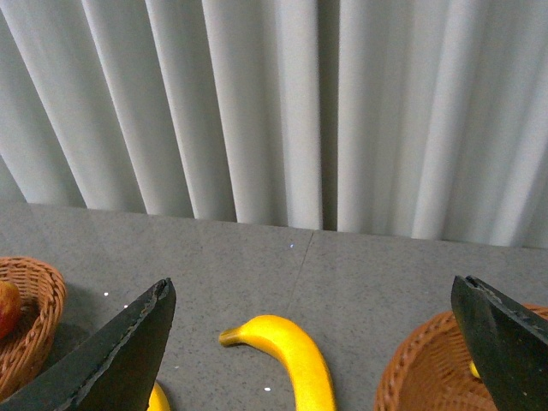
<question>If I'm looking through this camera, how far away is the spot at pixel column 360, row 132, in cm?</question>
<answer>I'd estimate 47.3 centimeters.</answer>
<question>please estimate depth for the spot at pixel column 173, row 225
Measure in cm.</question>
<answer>Estimated at 61.2 centimeters.</answer>
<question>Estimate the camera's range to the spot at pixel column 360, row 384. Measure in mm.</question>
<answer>The spot at pixel column 360, row 384 sits about 326 millimeters away.</answer>
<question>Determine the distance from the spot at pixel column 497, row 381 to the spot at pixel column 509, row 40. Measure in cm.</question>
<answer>Somewhere around 46.1 centimeters.</answer>
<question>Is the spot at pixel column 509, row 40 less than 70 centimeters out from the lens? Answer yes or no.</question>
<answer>yes</answer>
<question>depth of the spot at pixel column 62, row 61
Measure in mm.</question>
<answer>543 millimeters.</answer>
